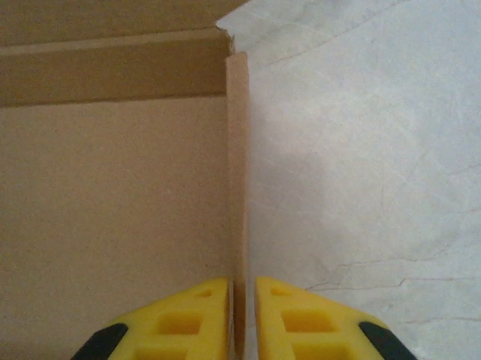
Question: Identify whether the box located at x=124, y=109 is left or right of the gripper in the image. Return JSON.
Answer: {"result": "left"}

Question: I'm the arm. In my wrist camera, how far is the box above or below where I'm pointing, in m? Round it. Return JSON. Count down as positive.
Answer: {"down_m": -0.04}

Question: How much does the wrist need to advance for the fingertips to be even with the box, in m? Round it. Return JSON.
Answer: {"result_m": 0.07}

